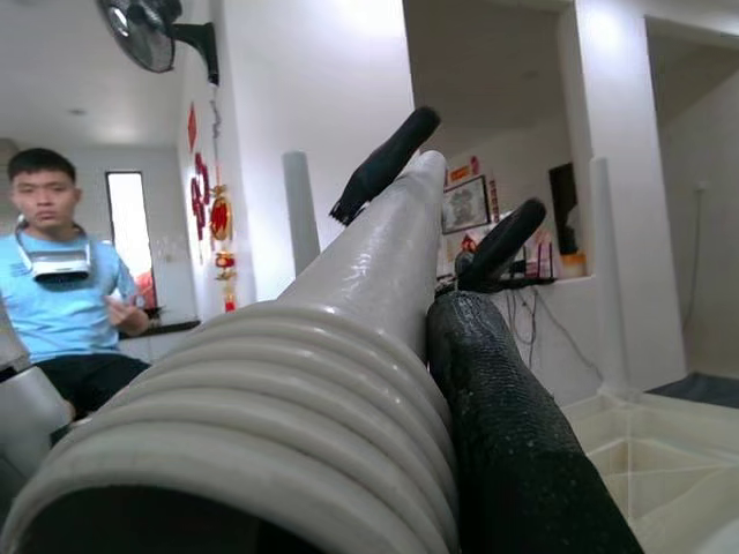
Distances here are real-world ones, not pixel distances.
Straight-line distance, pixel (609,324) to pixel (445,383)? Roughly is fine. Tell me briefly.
30 inches
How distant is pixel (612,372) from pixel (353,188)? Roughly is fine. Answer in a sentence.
They're about 26 inches apart.
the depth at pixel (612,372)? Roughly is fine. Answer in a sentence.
It's 29 inches away.
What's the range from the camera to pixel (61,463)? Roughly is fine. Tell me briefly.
Estimated at 2 inches.
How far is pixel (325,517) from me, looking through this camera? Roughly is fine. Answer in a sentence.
It's about 2 inches away.
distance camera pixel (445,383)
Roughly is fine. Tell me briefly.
3 inches or so.
